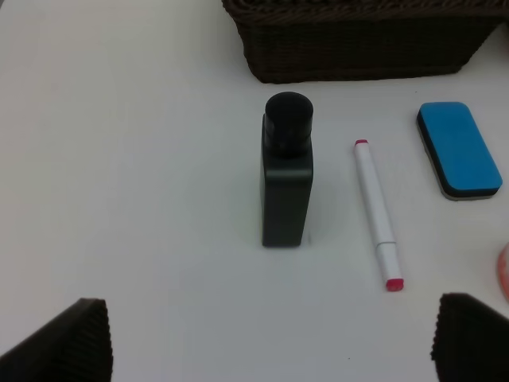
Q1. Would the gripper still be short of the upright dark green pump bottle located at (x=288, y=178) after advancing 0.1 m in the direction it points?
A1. Yes

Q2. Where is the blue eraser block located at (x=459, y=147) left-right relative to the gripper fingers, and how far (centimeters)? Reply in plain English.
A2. I need to move sideways to line up with the blue eraser block located at (x=459, y=147), and the move is 18.9 cm to the right.

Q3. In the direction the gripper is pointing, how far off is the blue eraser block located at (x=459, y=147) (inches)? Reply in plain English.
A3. Only counting the approach direction, the blue eraser block located at (x=459, y=147) is forward of the fingertip plane by 13.3 in.

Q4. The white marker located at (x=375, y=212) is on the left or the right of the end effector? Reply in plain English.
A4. To bring the tool in line with the white marker located at (x=375, y=212), nudge it right.

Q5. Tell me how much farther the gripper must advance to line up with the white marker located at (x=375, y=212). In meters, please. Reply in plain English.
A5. Counting only the direction the gripper points, the white marker located at (x=375, y=212) is ahead of the jaw tips by 0.279 m.

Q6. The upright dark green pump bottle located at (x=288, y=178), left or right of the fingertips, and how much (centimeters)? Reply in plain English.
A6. Lining my fingers up with the upright dark green pump bottle located at (x=288, y=178) takes a sideways move of 1.8 cm to the right.

